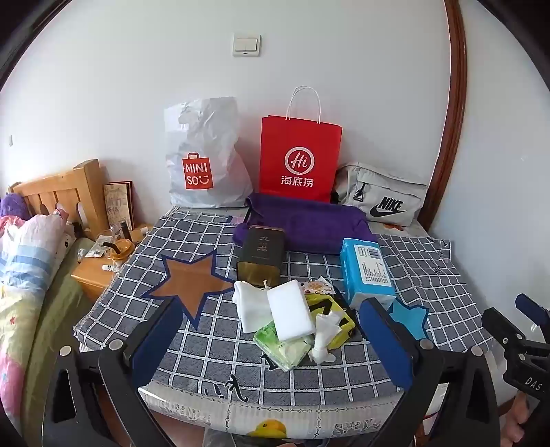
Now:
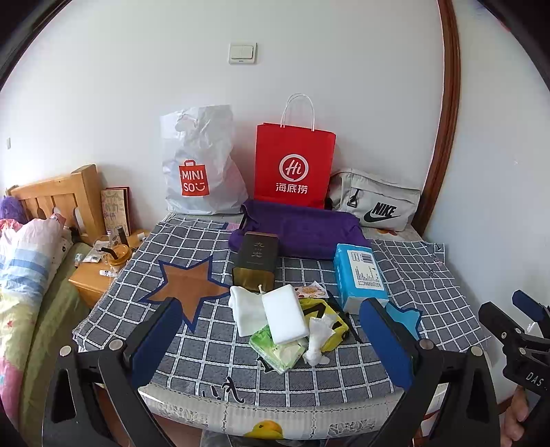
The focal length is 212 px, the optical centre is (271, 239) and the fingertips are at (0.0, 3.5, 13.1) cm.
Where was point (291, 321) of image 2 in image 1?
[297, 318]
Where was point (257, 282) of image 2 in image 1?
[262, 277]
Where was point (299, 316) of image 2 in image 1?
[305, 312]
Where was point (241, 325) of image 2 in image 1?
[245, 321]
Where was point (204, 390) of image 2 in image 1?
[207, 388]
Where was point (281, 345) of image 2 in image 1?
[286, 342]
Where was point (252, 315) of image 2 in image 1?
[257, 311]
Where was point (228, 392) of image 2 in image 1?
[232, 391]
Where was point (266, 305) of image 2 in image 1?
[271, 301]
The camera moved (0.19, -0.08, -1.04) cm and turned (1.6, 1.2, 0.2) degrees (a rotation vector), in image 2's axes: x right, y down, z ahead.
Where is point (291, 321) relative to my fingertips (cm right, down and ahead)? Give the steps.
Match in image 1: (297, 318)
Lens distortion: small
With the camera's turn undone = (297, 318) rotated by (-1.6, -1.2, -0.2) degrees = (293, 325)
Parallax in y = 325 - 321 = 4 px, too small to triangulate
Depth ≈ 27.9 cm
Right of the camera ≈ 2.8 cm
Down from the camera ≈ 11.6 cm
From the fingertips = (right, down, depth) - fingertips = (2.8, 11.6, 27.9) - (0.0, 3.5, 13.1) = (2.8, 8.1, 14.8) cm
Would closing now pinch that exact spot? no
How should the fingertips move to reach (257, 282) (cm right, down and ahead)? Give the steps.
Match in image 1: (262, 277)
Lens distortion: small
With the camera's turn undone = (262, 277) rotated by (-1.6, -1.2, -0.2) degrees = (258, 283)
Parallax in x = 258 - 257 = 1 px, too small to triangulate
Depth ≈ 39.2 cm
Right of the camera ≈ -2.7 cm
Down from the camera ≈ 8.1 cm
From the fingertips = (right, down, depth) - fingertips = (-2.7, 8.1, 39.2) - (0.0, 3.5, 13.1) = (-2.7, 4.6, 26.1) cm
Would closing now pinch that exact spot? no
